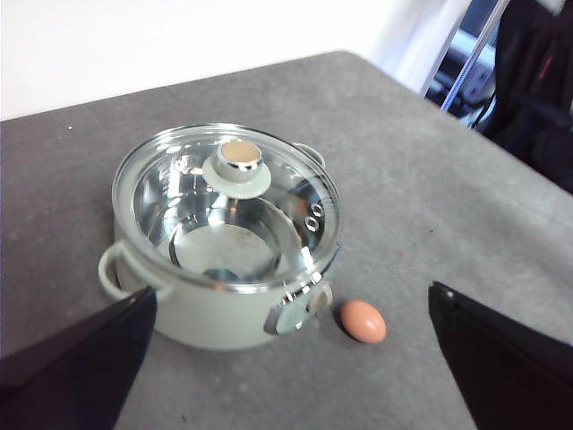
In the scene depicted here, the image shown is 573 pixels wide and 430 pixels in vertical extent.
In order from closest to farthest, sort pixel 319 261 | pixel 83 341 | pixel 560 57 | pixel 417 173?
pixel 83 341, pixel 319 261, pixel 417 173, pixel 560 57

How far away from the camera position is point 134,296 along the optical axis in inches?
4.71

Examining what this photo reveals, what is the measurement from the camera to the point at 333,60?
102.0cm

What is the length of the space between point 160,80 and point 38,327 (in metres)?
0.51

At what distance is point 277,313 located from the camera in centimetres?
39.7

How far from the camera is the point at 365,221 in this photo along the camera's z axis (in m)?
0.65

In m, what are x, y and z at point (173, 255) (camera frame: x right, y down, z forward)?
(-0.143, 0.048, 0.483)

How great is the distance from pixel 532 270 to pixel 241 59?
68.7cm

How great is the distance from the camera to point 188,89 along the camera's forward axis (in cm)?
79.4

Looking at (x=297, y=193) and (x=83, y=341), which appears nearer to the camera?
(x=83, y=341)

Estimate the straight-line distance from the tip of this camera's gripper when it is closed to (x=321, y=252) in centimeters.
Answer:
28.5

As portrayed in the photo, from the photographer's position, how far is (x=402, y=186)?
73.2 cm

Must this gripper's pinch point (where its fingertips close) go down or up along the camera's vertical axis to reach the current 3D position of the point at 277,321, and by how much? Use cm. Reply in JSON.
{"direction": "down", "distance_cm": 7.9}

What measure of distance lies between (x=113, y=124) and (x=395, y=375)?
1.885 ft

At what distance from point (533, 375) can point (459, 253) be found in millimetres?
604

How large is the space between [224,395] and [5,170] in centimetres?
43.8

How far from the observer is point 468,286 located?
1.983 ft

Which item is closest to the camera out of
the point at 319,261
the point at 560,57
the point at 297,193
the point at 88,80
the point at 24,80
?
the point at 319,261

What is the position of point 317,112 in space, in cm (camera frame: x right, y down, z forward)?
(5.0, -21.3, 83.9)

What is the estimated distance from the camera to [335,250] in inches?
16.93

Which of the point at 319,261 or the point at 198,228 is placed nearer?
the point at 319,261

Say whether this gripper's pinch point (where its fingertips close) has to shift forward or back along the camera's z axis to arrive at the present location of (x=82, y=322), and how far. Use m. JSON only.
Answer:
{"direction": "back", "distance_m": 0.030}

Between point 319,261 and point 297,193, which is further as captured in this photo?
point 297,193

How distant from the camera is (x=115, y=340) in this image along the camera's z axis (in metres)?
0.10

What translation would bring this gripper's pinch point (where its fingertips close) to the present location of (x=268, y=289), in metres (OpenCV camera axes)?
(-0.023, 0.041, 0.237)

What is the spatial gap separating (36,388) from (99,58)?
708 mm

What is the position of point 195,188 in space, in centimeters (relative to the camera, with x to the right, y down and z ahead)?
(-11.9, -3.3, 49.6)
